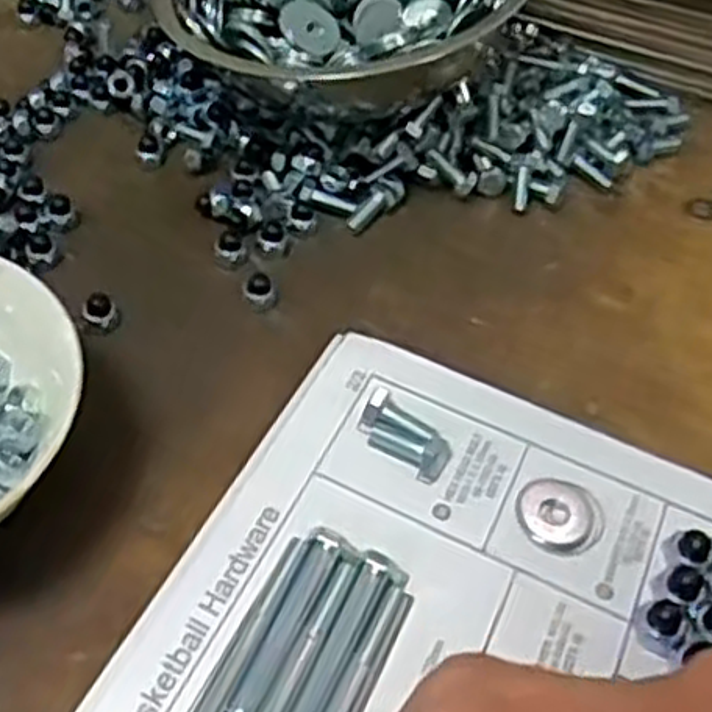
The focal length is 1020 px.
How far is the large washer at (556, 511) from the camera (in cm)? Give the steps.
Endpoints: (516, 515), (598, 515)
True span ≈ 3.2 cm
Span in pixels = 598 - 516 = 82 px
Distance from the camera = focal length * true span / span in pixels = 1020 * 3.2 / 82 = 39.8 cm
